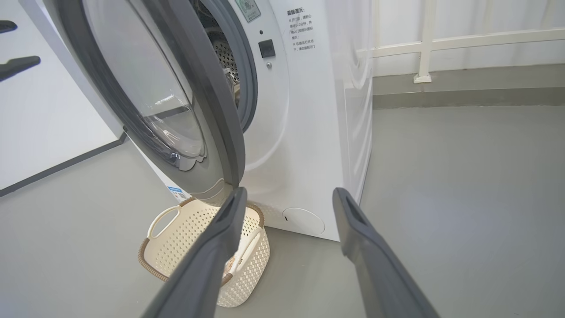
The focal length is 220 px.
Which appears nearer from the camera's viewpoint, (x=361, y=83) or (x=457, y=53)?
(x=361, y=83)

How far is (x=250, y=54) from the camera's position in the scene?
320mm

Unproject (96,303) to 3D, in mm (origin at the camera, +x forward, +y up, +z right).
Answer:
(558, -391, -496)

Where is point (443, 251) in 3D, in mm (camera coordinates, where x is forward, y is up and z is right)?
(443, -194, 341)

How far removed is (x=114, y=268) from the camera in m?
0.639

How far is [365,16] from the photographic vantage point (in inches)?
16.01

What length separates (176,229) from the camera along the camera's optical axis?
0.578 metres

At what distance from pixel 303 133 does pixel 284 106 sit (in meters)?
0.053

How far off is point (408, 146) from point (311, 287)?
0.543 metres

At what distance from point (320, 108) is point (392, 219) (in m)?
0.384

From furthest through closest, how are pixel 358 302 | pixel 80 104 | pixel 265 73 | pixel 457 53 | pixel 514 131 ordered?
pixel 80 104, pixel 457 53, pixel 514 131, pixel 358 302, pixel 265 73

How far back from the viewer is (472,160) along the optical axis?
1.975 feet

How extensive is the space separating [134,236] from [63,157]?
3.114 feet

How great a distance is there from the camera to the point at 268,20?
0.915ft

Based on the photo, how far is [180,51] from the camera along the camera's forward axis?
189 mm

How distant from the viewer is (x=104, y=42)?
0.383 meters

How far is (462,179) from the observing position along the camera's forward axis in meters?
0.565

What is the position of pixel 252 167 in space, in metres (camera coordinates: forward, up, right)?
(0.459, -0.019, -0.061)

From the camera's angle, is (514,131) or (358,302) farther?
(514,131)

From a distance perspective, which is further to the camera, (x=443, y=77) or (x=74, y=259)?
(x=443, y=77)

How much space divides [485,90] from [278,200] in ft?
2.819

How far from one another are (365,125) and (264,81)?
1.046 ft

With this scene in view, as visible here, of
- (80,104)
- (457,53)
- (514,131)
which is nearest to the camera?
(514,131)
